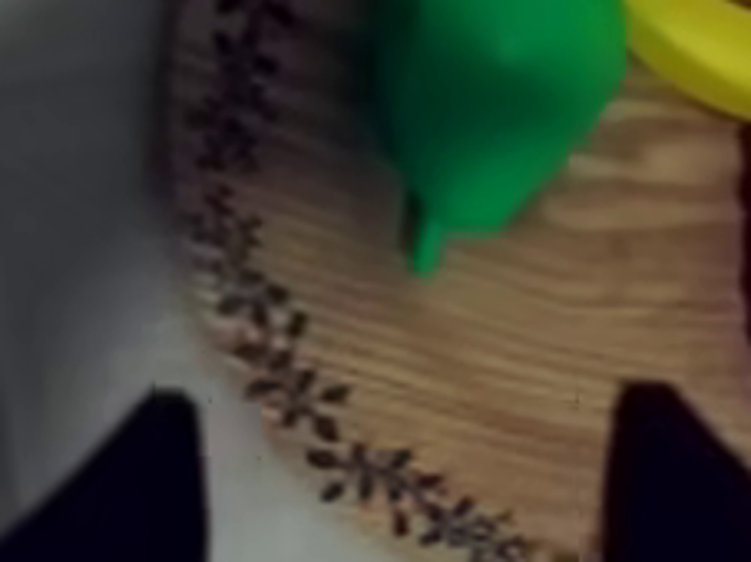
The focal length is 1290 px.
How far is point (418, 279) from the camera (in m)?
0.349
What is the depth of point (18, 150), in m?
0.322
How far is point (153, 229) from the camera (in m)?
0.333
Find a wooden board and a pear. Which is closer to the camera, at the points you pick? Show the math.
Wooden board: at (431, 385), depth ~ 35.0 cm
Pear: at (494, 1), depth ~ 30.5 cm
Compare the depths: 30.5 < 35.0
Closer: pear
